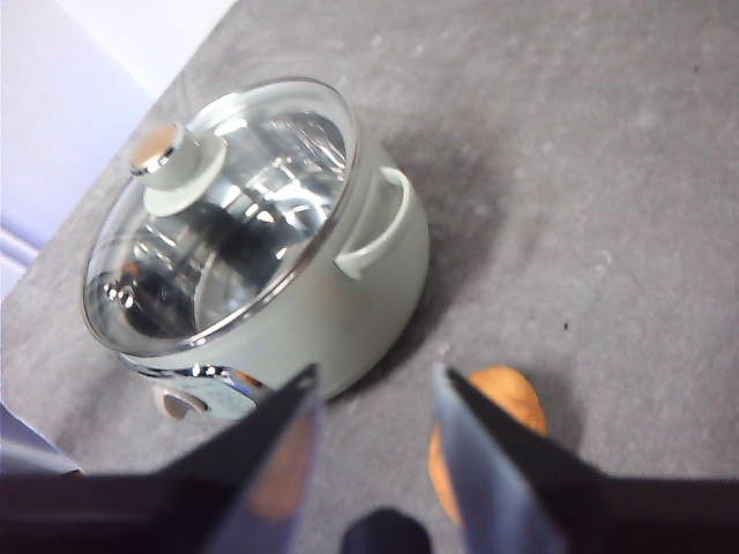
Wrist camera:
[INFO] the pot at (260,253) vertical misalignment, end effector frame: down: 84 millimeters
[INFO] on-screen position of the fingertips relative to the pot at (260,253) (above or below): below
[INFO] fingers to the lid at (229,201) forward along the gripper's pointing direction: 344 millimeters
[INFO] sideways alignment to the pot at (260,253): left: 110 millimeters
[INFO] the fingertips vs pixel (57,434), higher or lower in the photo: higher
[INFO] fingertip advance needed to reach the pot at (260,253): 346 millimeters
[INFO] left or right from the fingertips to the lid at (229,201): left
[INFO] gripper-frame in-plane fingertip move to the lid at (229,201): left: 133 millimeters, down: 34 millimeters
